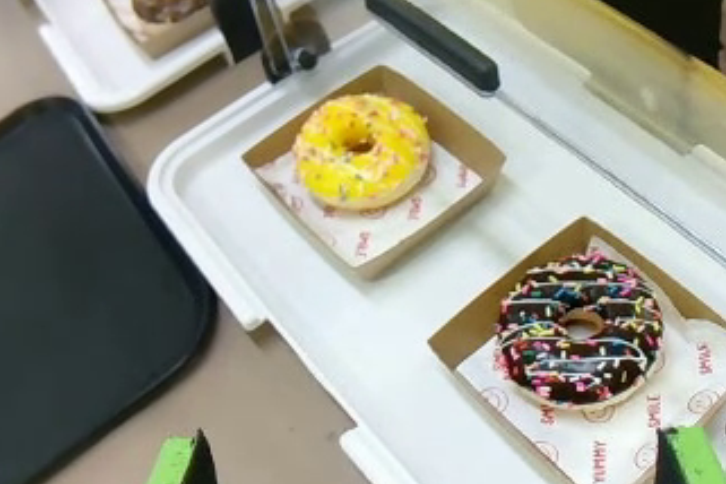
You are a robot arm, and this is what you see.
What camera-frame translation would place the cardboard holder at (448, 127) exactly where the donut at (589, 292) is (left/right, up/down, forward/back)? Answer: 0.085 m to the right, then 0.102 m down, then 0.120 m back
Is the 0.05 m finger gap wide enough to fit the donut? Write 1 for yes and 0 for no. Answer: 0
